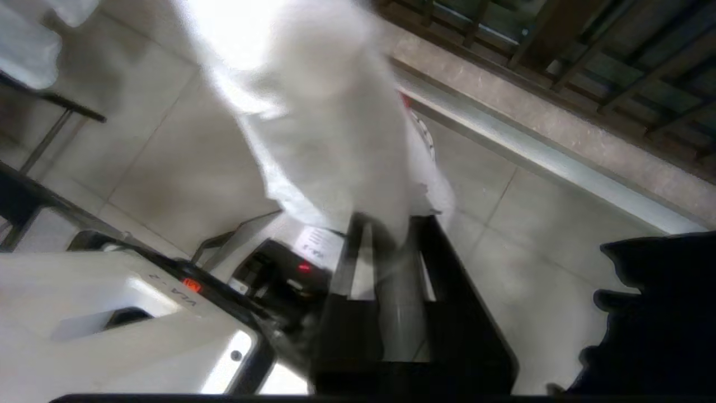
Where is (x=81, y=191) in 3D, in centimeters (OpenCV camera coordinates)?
(-100.1, -4.2, 129.7)

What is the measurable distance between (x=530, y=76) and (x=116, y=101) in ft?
4.582

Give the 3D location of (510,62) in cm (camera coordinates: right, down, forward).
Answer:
(37.3, -34.4, 88.6)

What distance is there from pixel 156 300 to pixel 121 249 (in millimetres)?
94

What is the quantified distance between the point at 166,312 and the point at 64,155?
53.46 inches

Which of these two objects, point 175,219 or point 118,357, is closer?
point 118,357

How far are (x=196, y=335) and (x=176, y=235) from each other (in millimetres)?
1020

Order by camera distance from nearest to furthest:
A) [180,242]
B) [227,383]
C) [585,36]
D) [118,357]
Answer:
1. [118,357]
2. [227,383]
3. [585,36]
4. [180,242]

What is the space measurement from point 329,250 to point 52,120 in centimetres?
125.5

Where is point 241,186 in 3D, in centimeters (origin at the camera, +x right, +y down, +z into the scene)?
(-39.3, -5.4, 121.0)

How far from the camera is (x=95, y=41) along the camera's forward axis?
1386mm

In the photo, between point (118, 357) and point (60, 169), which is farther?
point (60, 169)

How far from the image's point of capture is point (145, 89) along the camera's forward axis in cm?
132.4

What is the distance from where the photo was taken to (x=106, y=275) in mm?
333

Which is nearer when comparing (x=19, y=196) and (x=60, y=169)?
(x=19, y=196)

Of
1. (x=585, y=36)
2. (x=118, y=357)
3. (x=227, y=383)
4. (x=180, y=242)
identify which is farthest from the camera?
(x=180, y=242)

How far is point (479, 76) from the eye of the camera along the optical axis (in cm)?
94.5

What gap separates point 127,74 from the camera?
1.344m

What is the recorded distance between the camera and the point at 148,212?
49.22 inches

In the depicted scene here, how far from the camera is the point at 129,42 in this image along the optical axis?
4.473ft

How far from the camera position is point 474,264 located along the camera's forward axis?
103.3 cm

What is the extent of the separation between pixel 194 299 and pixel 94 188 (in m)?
1.205

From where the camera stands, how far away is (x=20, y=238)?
1.335 ft
